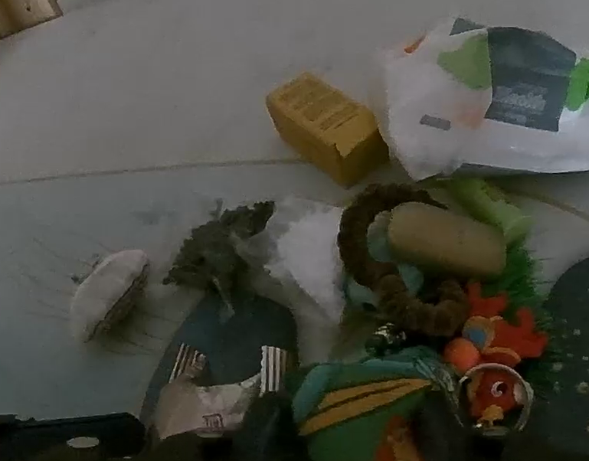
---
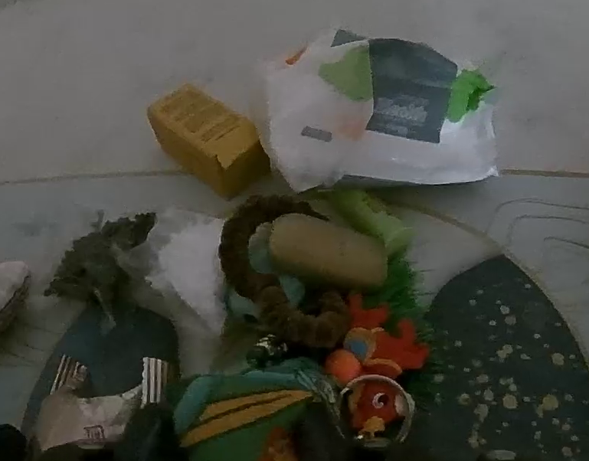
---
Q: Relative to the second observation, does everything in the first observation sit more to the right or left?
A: right
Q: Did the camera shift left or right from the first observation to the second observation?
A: right
